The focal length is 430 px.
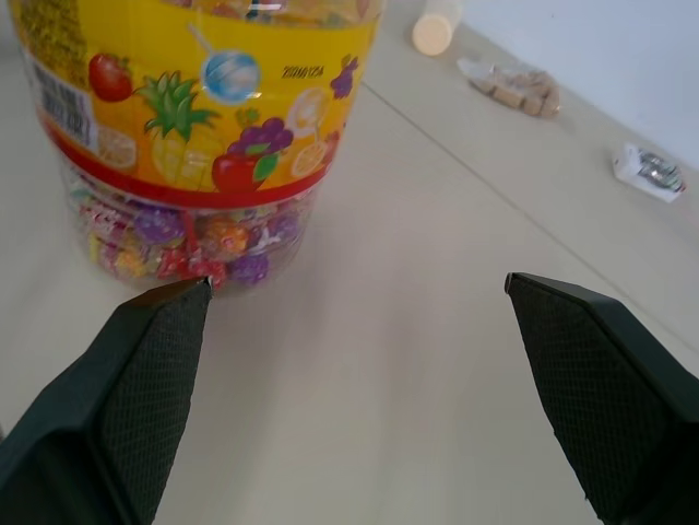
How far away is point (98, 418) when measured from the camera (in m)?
0.06

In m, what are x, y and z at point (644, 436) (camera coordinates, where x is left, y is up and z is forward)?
(-0.043, -0.025, 0.060)

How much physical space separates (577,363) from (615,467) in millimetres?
17

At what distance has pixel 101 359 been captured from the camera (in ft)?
0.21

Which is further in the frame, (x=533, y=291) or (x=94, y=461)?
(x=533, y=291)

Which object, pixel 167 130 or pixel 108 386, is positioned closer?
pixel 108 386

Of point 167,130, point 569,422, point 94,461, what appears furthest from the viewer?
point 167,130

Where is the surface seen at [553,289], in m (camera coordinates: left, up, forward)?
(-0.042, -0.006, 0.084)

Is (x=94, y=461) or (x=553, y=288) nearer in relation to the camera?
(x=94, y=461)

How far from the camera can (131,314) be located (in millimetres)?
73

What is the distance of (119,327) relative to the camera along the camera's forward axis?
69 millimetres

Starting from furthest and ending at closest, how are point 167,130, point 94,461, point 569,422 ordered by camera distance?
point 167,130 → point 569,422 → point 94,461

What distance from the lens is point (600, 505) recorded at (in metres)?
0.07

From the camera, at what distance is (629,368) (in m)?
0.06

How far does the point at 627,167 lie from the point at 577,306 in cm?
50.9

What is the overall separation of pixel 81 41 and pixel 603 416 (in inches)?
5.40

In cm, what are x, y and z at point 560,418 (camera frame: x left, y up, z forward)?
(-4.1, -3.0, 7.9)

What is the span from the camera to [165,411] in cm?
7.3

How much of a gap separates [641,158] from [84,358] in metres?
0.60

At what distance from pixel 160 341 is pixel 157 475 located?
22mm

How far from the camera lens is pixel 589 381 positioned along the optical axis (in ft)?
0.23

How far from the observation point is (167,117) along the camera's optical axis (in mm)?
118

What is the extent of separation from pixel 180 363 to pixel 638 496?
0.08m
